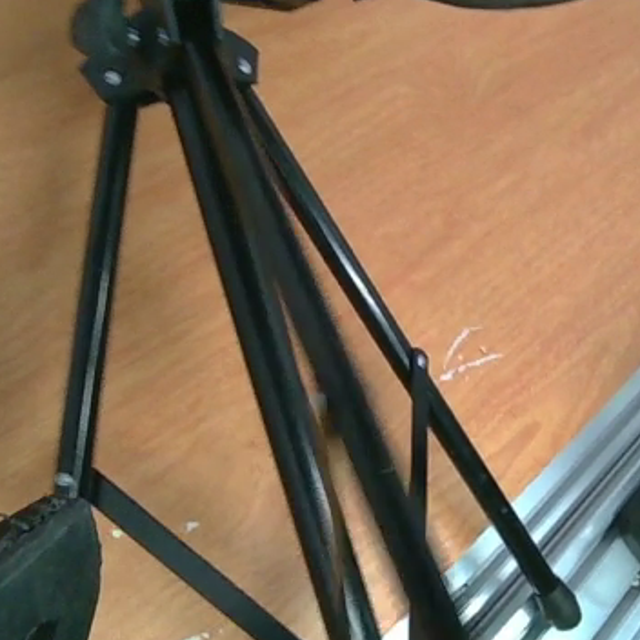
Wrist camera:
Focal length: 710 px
Please estimate the fingertips' distance from the stand at (170, 55).

Approx. 19.3 cm

